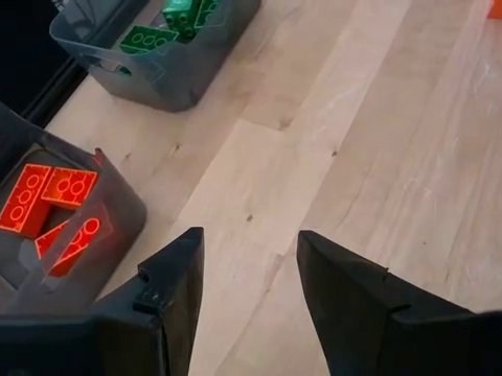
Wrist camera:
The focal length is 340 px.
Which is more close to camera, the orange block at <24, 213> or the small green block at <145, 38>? The closer one is the orange block.
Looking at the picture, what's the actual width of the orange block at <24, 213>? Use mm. About 38 millimetres, judging by the image.
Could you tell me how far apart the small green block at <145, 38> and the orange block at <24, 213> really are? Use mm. Estimated: 209 millimetres.
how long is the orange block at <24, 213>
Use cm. It comes to about 6.3 centimetres.
